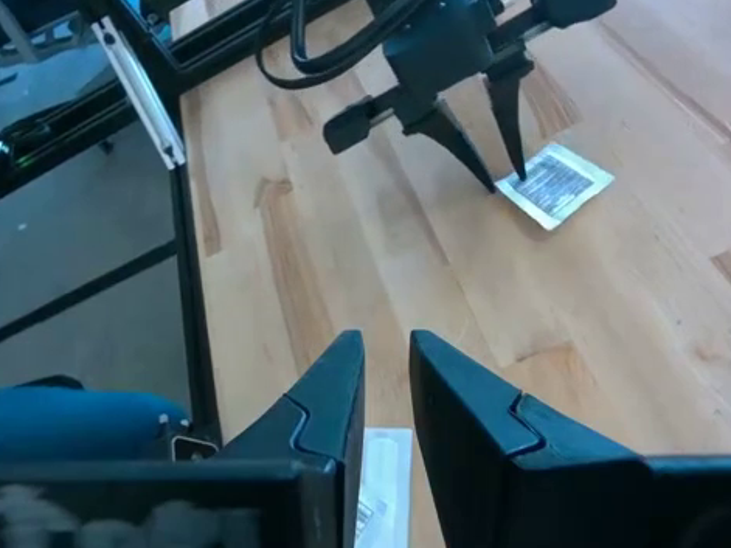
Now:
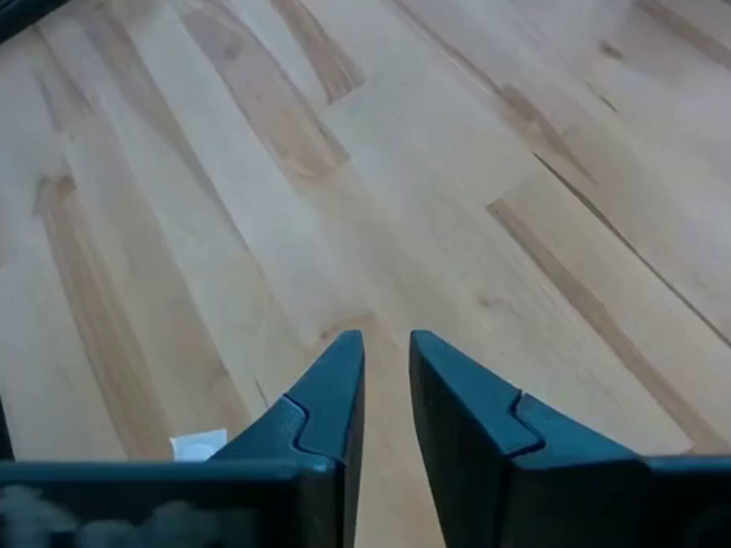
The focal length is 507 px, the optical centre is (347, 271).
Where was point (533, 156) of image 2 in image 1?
out of view
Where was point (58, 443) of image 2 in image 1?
[257, 409]
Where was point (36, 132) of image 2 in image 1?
[262, 139]
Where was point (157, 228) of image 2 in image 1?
[363, 235]
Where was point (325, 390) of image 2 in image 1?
on the gripper
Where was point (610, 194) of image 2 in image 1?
out of view
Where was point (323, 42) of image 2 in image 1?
[540, 79]
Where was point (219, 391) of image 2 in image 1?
[409, 393]
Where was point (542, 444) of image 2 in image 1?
on the gripper
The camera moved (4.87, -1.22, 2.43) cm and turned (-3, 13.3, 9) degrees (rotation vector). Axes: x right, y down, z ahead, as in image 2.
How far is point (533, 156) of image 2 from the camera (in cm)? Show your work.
In image 1: out of view, so can't triangulate
Depth ≈ 29.9 cm
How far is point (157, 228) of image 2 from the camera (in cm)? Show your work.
In image 1: (363, 235)
Lens distortion: small
With the camera's turn undone = (363, 235) rotated by (3, -13.3, -9) degrees = (236, 214)
Disparity in x = 236 - 157 = 79 px
Pixels from centre = 236 - 347 = -111 px
Depth = (focal length × move right - pixels from centre × move ahead) / disparity = (507 × 4.87 - (-111) × 2.43) / 79 = (2469.09 - (-269.73)) / 79 = 2738.82 / 79 = 34.7 cm
